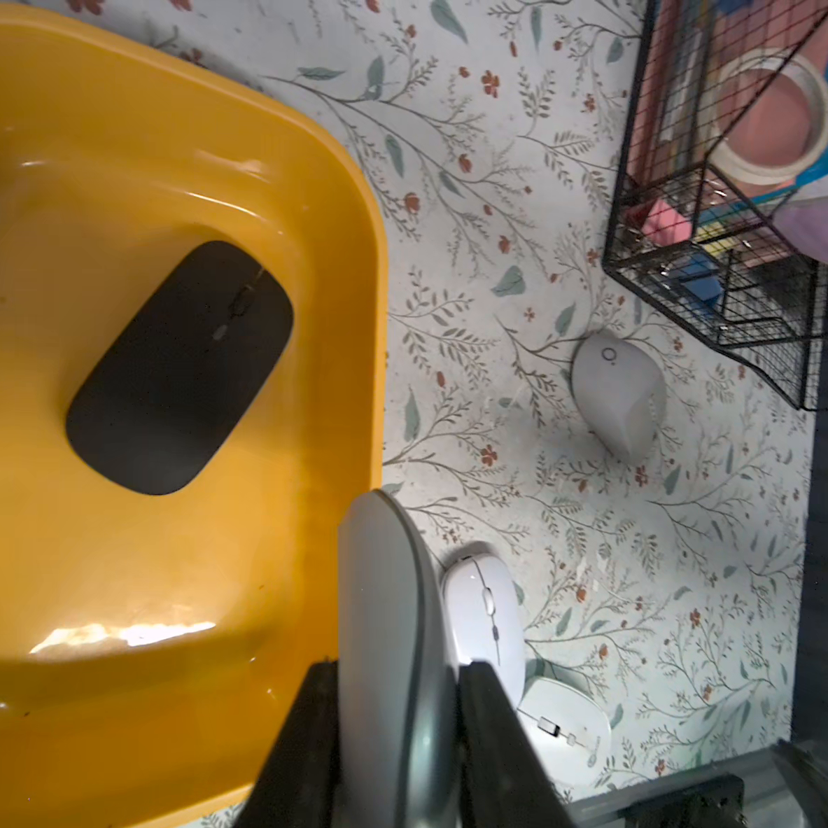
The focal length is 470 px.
With the camera unmoved, the horizontal direction the black mouse at (x=164, y=397) must move in to be centred is right.
The black mouse at (x=164, y=397), when compared with the white mouse at (x=616, y=374) in the photo, sits on the left.
Camera depth of the black mouse at (x=164, y=397) relative to the white mouse at (x=616, y=374): closer.
